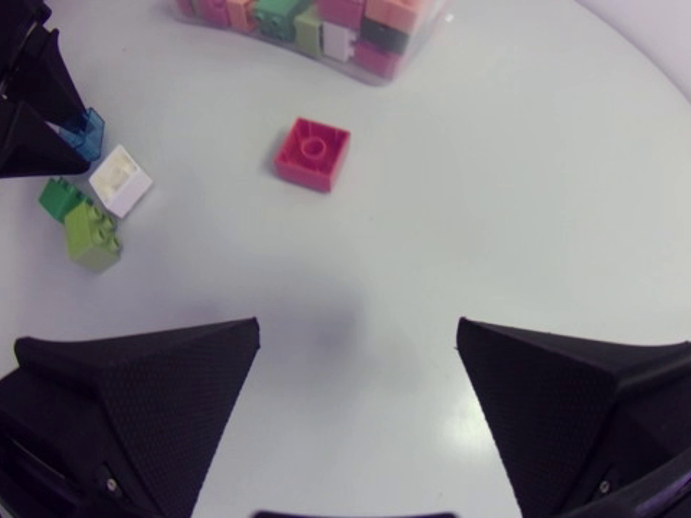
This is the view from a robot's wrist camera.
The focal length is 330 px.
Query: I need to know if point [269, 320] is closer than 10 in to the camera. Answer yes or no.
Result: yes
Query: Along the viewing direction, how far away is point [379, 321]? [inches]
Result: I'd say 6.6 in.
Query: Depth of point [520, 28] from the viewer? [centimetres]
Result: Estimated at 23.8 cm.
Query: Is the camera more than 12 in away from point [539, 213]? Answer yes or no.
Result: no
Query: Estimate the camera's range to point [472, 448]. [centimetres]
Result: Approximately 15.3 cm.
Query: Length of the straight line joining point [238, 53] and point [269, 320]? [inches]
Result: They're about 7.9 in apart.
